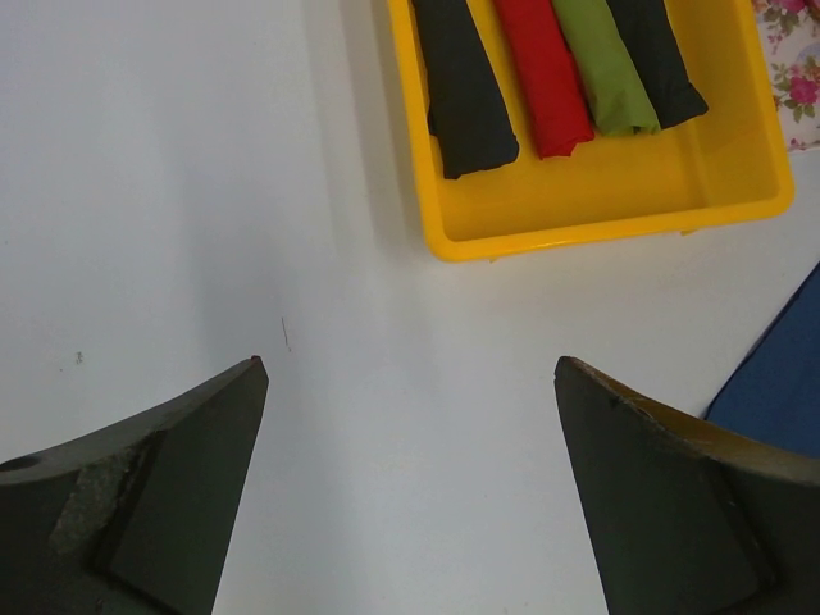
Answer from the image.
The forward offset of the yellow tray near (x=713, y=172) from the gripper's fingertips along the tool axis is 9 inches.
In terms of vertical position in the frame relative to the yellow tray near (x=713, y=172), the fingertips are further down.
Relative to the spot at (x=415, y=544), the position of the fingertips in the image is higher.
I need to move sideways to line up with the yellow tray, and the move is 9 inches to the right.
